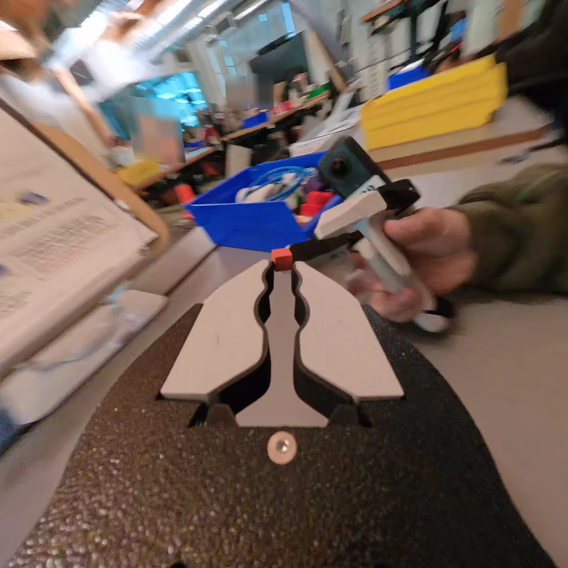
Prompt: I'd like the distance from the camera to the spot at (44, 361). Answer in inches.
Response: 14.8 in

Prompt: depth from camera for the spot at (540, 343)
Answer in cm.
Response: 18.8 cm

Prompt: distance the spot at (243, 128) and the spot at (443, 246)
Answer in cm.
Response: 385.5 cm

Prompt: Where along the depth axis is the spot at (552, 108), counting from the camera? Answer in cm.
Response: 65.9 cm

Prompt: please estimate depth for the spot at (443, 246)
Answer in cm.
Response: 19.7 cm

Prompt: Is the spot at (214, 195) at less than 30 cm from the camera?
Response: no

